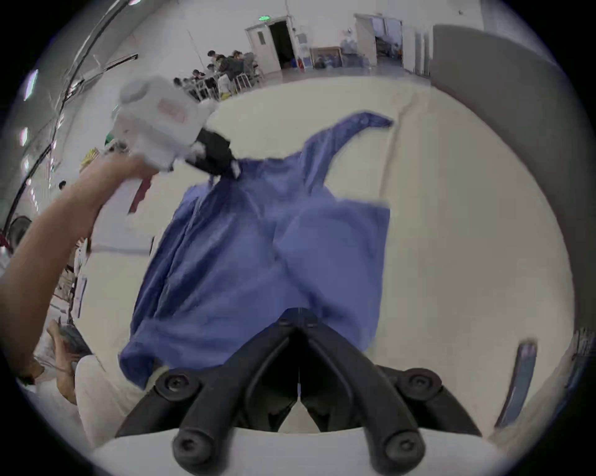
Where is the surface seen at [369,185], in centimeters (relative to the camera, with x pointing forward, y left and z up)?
(26.4, -11.6, 8.7)

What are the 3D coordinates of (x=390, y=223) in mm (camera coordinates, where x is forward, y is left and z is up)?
(227, -130, 21)

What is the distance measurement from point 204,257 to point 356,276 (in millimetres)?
219

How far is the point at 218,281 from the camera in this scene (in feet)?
0.758

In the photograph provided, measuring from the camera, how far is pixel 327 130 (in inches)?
13.94

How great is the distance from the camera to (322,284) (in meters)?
0.200

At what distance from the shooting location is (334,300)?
190mm

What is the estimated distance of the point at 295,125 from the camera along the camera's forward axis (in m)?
0.411

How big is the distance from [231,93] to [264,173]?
15.739 feet

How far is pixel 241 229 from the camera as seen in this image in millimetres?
270

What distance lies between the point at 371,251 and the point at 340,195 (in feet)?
0.336

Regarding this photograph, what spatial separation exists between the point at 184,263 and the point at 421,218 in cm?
38.2

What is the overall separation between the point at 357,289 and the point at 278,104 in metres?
0.687

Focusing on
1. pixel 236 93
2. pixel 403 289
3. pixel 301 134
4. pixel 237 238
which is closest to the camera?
pixel 403 289

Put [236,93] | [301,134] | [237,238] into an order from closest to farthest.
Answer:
[237,238]
[301,134]
[236,93]

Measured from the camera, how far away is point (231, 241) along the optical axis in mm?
262

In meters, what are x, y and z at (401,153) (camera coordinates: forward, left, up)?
(0.294, -0.212, 0.174)

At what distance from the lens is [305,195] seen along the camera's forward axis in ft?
0.914

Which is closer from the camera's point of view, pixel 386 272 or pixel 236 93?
pixel 386 272

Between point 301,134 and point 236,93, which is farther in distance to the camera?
point 236,93

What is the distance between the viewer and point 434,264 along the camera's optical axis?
0.188m

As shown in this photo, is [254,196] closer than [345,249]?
No

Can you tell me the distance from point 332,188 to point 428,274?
7.57 inches
